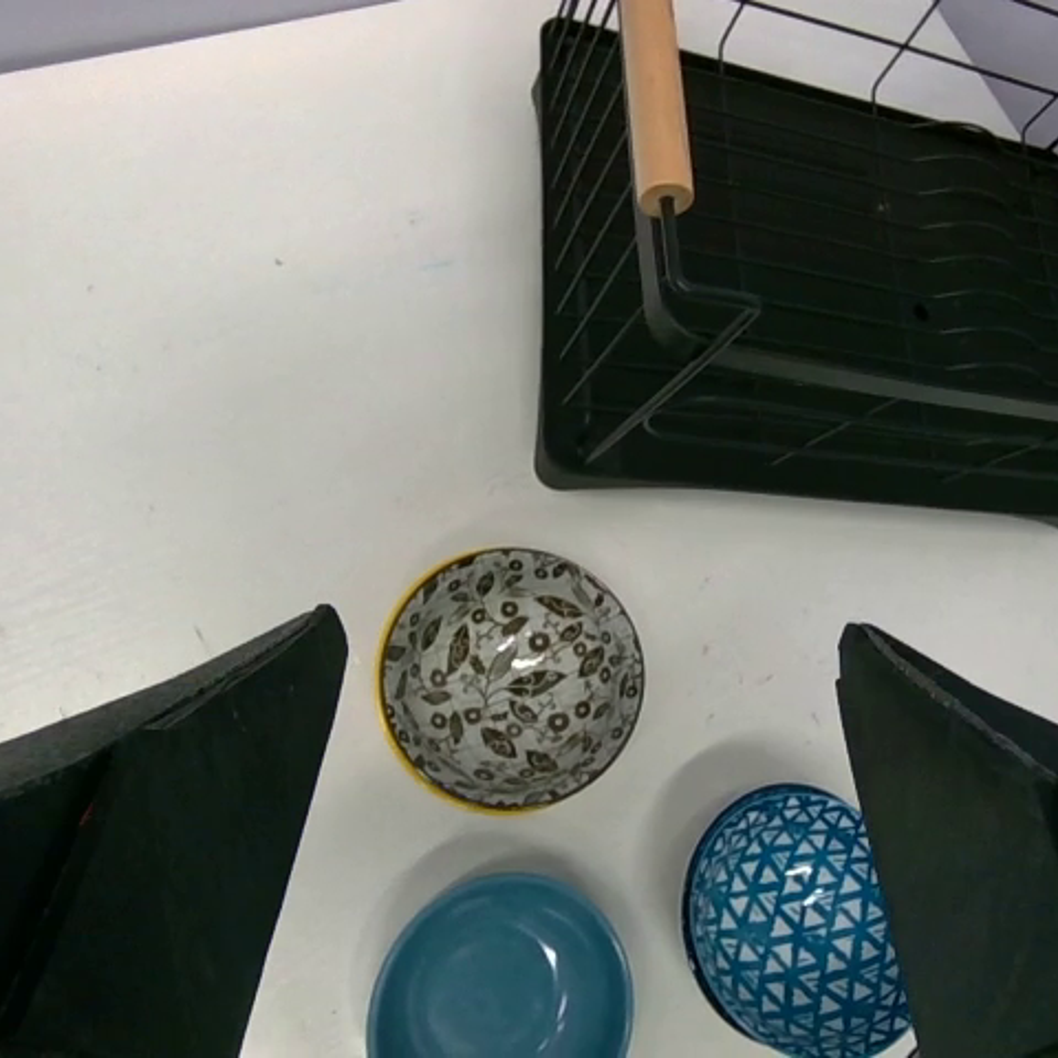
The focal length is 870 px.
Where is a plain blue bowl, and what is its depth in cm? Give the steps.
Pixel: (510, 968)
Edges: (384, 965), (627, 965)
Apparent size = 627 - 384 = 243 px
Real size: about 10.9 cm
Depth = focal length * real size / apparent size = 870 * 10.9 / 243 = 39.0 cm
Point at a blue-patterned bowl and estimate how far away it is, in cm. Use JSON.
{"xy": [790, 948], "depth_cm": 39.4}
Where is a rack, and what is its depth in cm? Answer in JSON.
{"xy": [907, 265], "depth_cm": 59.4}
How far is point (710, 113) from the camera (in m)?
0.562
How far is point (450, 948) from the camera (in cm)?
39.9
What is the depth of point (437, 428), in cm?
47.6
